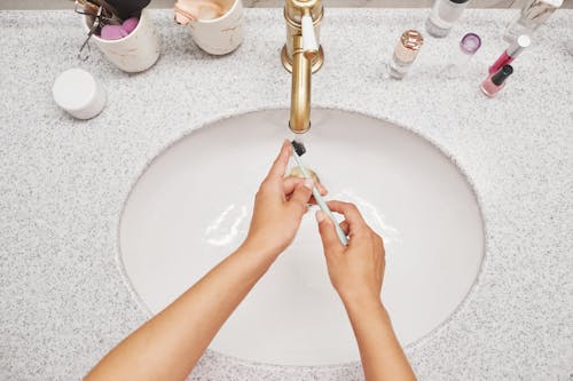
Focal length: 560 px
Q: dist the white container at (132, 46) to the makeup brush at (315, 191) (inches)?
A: 10.8 in
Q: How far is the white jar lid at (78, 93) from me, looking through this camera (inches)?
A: 26.3 in
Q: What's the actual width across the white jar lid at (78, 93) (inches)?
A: 2.6 in
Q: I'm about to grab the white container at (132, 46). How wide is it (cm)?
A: 7.6 cm
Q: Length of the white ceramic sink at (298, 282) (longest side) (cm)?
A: 46.8 cm
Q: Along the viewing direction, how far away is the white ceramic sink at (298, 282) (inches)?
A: 29.0 in
